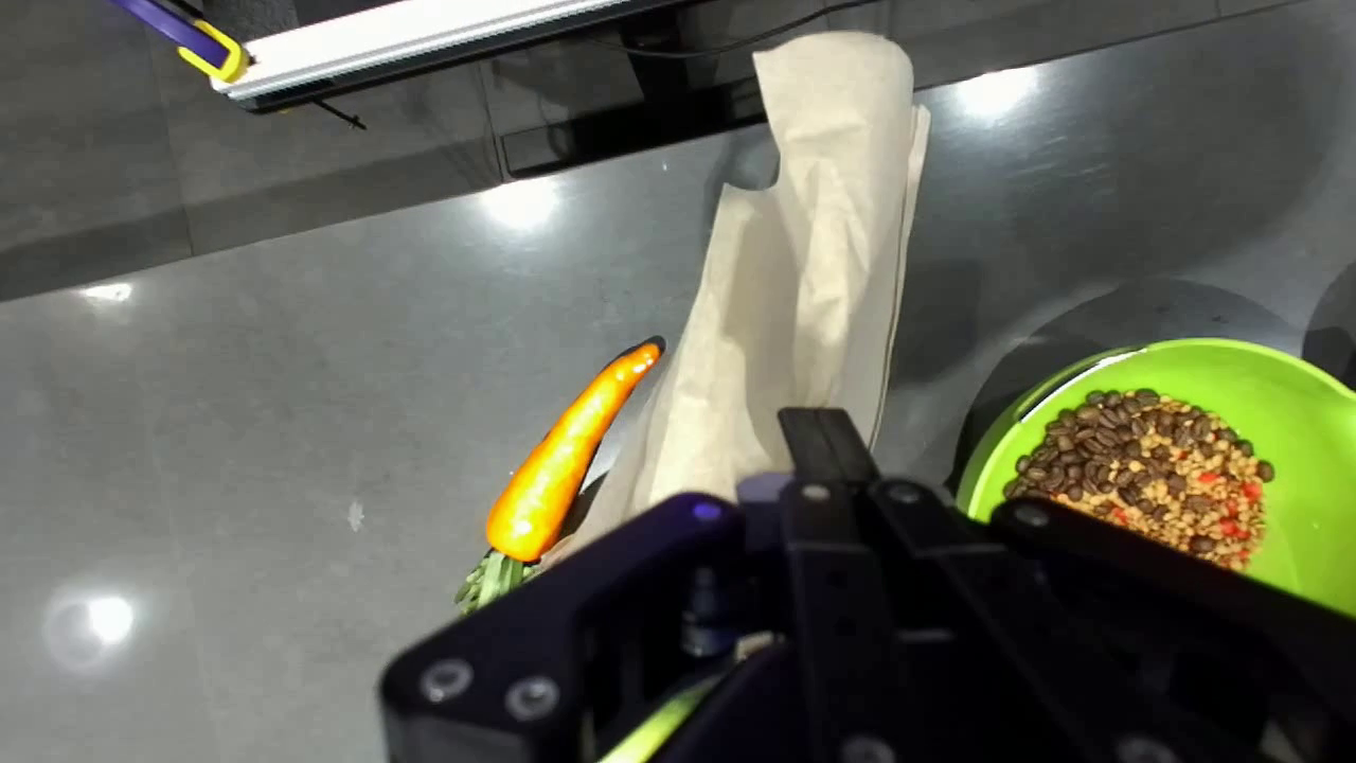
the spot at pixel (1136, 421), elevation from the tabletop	2.1 centimeters
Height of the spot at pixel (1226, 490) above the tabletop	2.1 centimeters
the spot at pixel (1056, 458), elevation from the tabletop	1.6 centimeters
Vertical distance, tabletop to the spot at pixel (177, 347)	0.0 centimeters
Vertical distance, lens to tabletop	43.7 centimeters
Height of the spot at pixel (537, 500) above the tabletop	3.9 centimeters
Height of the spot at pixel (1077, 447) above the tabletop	1.8 centimeters
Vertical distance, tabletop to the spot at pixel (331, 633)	0.0 centimeters
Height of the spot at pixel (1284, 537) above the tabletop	2.5 centimeters
